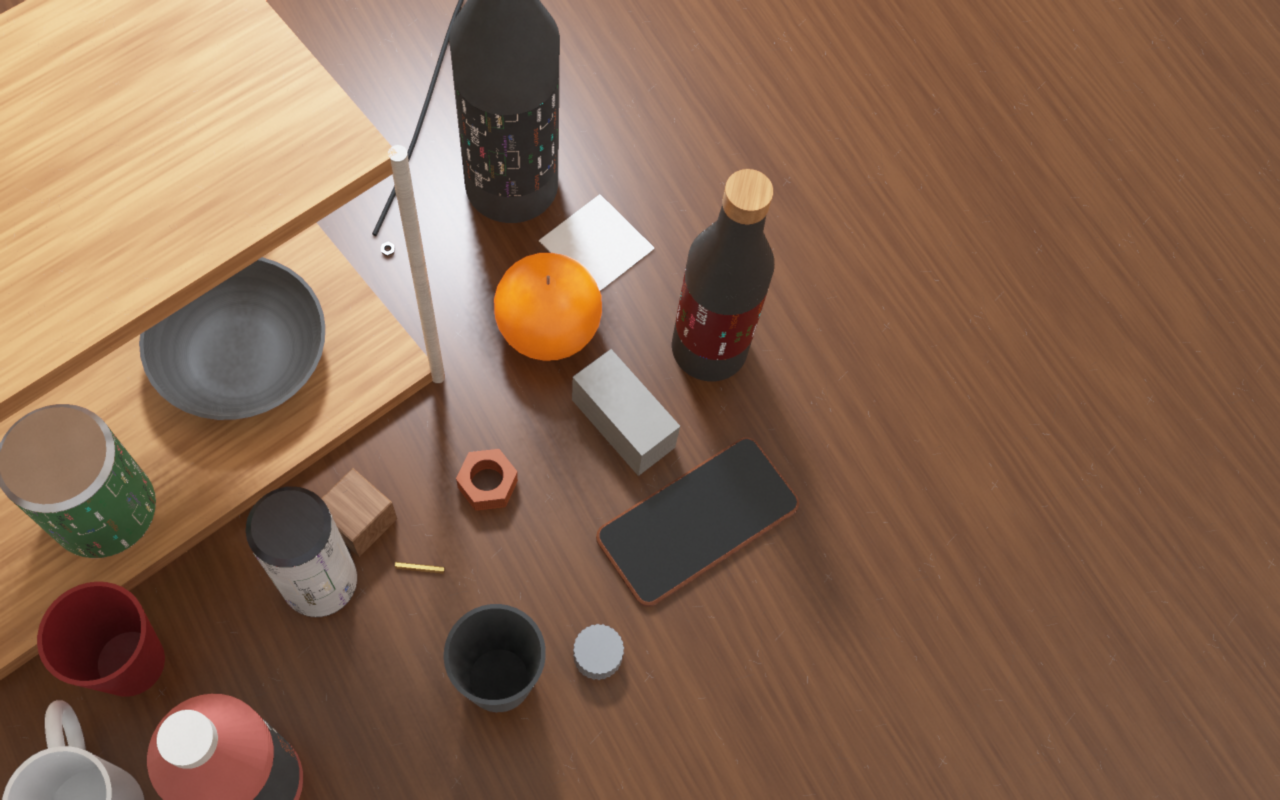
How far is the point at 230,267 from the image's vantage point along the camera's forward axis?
74.8cm

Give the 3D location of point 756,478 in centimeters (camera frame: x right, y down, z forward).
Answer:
(8.7, 5.8, 103.2)

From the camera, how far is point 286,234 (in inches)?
29.95

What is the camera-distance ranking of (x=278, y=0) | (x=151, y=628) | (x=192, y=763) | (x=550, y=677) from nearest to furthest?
1. (x=192, y=763)
2. (x=151, y=628)
3. (x=550, y=677)
4. (x=278, y=0)

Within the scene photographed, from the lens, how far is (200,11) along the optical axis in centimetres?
80.2

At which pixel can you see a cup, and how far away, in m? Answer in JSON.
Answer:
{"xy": [100, 640], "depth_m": 0.951}

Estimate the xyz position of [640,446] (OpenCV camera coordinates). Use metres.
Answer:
(0.000, 0.033, 0.999)

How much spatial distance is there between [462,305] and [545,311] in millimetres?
104

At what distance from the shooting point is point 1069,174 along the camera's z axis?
116.3cm

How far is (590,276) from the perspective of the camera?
1033mm

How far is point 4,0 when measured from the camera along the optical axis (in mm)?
1166

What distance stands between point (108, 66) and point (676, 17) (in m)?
0.552

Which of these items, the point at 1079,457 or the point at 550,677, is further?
the point at 1079,457

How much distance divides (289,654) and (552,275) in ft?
1.071

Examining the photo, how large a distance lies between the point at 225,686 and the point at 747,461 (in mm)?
404

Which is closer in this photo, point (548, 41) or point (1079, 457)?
point (548, 41)

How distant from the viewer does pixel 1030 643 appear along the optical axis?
1004 mm

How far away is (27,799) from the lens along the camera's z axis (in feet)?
2.884
